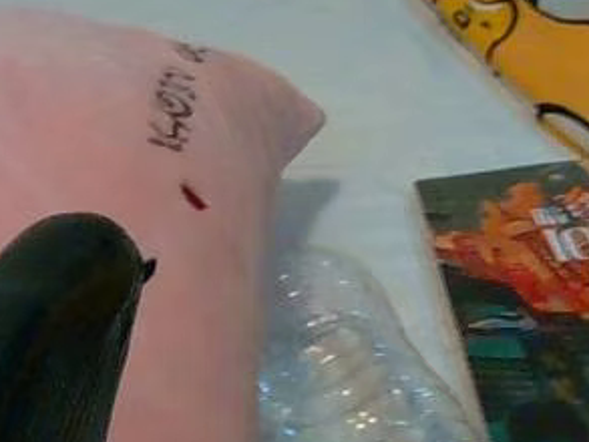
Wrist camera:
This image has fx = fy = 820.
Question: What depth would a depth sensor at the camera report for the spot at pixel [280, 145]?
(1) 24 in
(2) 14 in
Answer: 2

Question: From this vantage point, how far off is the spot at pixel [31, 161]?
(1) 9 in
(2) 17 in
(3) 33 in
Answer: 1

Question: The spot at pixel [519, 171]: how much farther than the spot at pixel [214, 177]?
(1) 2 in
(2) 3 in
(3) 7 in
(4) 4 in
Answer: 3

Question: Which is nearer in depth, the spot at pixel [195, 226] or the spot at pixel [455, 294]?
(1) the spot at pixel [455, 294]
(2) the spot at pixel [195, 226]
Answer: 2

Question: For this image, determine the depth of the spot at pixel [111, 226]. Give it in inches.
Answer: 4 in

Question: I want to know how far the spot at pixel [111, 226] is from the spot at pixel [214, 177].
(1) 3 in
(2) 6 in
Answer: 2

